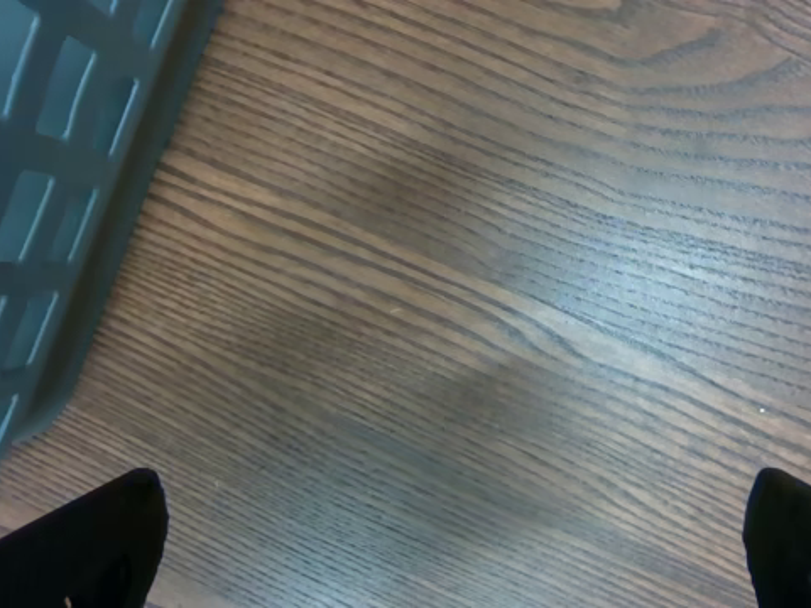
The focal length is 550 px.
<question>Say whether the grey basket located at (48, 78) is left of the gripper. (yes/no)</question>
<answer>Yes.</answer>
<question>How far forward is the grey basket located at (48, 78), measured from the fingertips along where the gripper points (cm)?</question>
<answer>7.6 cm.</answer>
